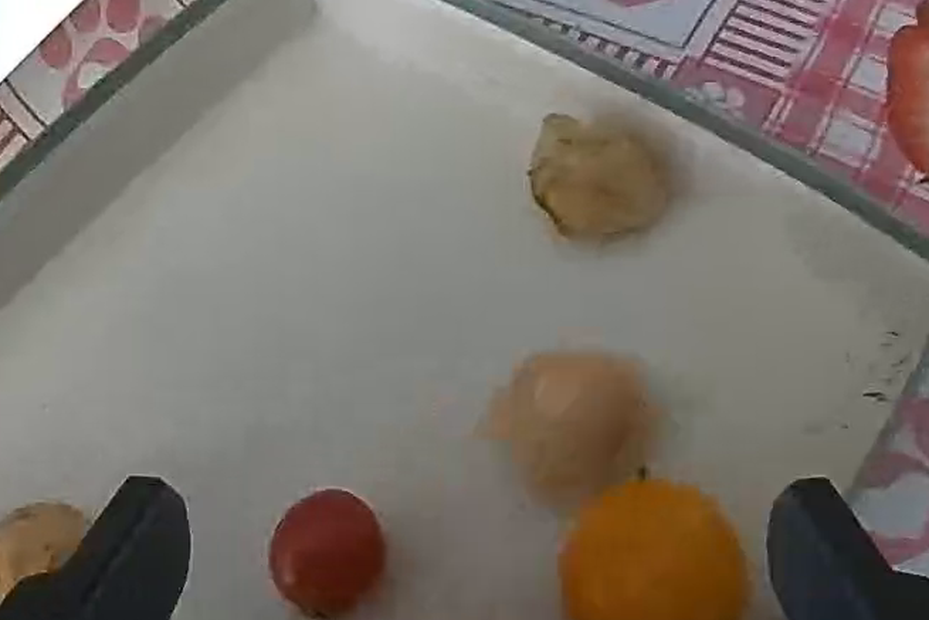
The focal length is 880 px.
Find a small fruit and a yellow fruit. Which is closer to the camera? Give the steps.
Small fruit: at (328, 554), depth ≈ 16.4 cm
Yellow fruit: at (651, 559), depth ≈ 13.9 cm
Depths: 13.9 < 16.4
Answer: yellow fruit
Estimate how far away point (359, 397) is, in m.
0.197
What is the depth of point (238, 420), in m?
0.198
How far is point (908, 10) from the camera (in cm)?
24.1
